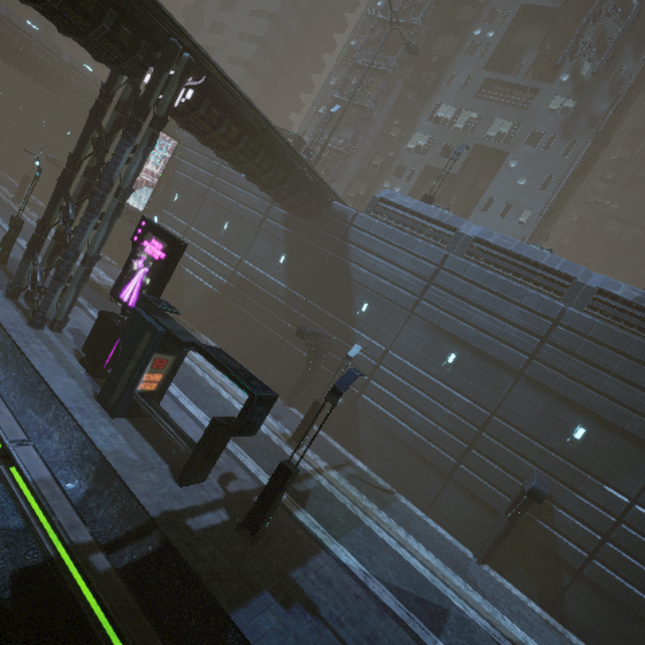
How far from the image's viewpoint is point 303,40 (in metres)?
56.1

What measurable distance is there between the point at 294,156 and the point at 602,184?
164ft

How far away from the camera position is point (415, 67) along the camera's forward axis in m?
43.1

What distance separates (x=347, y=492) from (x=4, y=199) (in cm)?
3572

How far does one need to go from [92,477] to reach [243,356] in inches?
664

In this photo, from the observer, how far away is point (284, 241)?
27892mm

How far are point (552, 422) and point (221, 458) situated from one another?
48.9 ft

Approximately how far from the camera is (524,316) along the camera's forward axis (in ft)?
70.2

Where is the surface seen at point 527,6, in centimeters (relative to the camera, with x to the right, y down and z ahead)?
(1716, -2687, 3894)

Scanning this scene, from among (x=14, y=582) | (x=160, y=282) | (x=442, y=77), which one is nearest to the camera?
(x=14, y=582)

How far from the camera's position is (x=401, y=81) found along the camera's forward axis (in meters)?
41.3

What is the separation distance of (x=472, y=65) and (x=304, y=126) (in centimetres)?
1661

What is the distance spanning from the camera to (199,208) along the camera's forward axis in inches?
1254

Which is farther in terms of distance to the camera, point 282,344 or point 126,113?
point 282,344

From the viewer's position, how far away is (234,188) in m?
30.4

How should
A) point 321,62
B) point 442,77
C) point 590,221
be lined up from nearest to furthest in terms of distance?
1. point 442,77
2. point 590,221
3. point 321,62

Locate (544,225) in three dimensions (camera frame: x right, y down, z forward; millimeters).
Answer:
(19681, -8701, 40848)

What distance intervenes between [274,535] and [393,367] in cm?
1255

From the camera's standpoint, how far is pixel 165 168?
33.3 meters

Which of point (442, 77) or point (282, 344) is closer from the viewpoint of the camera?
point (282, 344)

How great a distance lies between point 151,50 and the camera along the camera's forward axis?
14.7m

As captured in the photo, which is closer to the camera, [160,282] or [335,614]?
[335,614]

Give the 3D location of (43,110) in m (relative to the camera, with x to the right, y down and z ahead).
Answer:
(-30.10, -22.80, 44.03)
